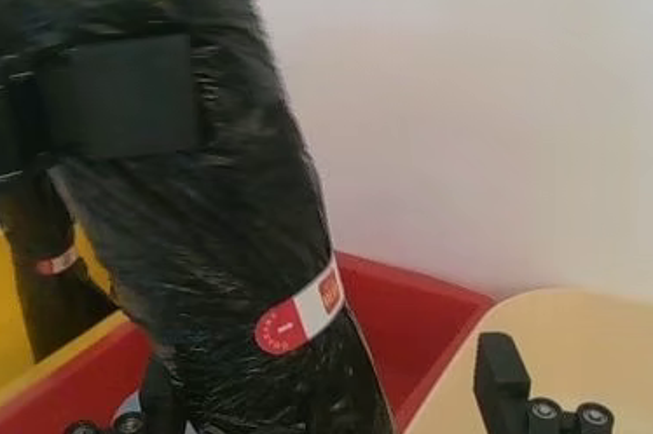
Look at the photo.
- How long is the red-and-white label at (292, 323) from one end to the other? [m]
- About 0.021 metres.
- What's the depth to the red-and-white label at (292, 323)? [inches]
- About 5.3 inches.
